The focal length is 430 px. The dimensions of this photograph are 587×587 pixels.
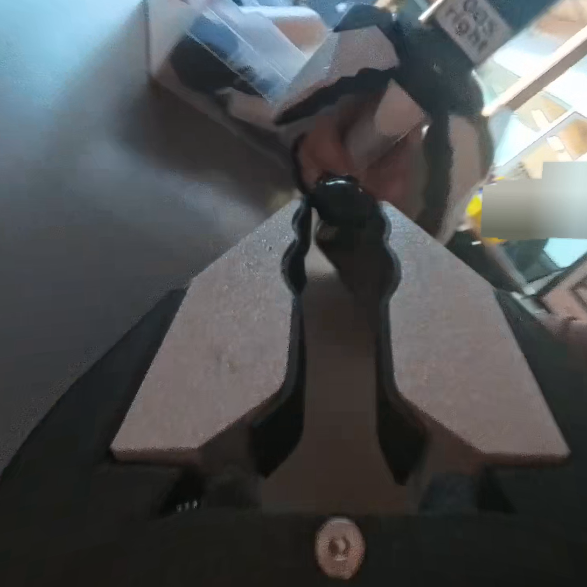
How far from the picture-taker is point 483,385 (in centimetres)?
7.2

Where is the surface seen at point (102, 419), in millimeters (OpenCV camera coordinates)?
(-29, 19, 75)

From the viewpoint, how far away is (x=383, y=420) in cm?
7.9

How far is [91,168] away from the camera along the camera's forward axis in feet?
0.805

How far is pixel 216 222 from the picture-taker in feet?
1.011

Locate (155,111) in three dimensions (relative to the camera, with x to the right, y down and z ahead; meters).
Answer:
(-0.103, -0.144, 0.334)

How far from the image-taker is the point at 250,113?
402 mm

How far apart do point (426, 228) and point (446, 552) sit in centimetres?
14.2

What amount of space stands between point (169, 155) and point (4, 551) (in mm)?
287

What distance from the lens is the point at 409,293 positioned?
0.092m

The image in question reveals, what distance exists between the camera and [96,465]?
69mm

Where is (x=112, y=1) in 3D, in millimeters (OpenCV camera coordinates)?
(-162, -269, 388)

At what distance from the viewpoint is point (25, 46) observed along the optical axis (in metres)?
0.263

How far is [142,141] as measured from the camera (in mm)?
297
